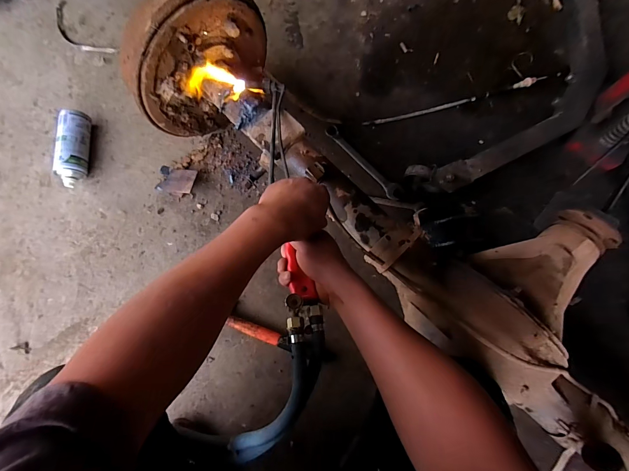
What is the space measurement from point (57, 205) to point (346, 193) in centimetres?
71.3

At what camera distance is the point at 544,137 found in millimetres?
718

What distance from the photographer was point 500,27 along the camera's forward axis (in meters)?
0.820

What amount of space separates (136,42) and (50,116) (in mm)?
479

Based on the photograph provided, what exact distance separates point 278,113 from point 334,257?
0.314 m

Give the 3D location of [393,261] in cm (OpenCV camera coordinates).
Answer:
(13.5, 4.5, 53.2)

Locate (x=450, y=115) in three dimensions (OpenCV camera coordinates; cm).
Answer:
(34.4, -30.4, 78.9)

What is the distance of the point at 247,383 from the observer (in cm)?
67.8

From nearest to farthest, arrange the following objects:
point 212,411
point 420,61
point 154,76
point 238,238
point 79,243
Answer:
point 238,238, point 154,76, point 212,411, point 79,243, point 420,61

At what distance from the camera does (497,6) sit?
83.4 centimetres

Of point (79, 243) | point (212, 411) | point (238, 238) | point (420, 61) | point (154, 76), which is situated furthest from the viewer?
point (420, 61)

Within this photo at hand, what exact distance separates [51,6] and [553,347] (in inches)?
54.17

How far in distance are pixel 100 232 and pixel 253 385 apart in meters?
0.510

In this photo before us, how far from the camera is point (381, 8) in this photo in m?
0.845

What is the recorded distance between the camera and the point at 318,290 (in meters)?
0.418

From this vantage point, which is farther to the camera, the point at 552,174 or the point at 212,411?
the point at 552,174

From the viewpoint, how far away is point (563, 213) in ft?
1.890

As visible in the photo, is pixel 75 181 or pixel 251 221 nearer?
pixel 251 221

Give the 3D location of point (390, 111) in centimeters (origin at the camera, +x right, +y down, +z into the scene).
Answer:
(19.3, -31.6, 79.0)

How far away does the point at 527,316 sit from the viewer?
1.399 feet

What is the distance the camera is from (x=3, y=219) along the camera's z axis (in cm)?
75.0

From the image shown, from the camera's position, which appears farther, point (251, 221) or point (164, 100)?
point (164, 100)

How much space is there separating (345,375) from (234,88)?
0.619m
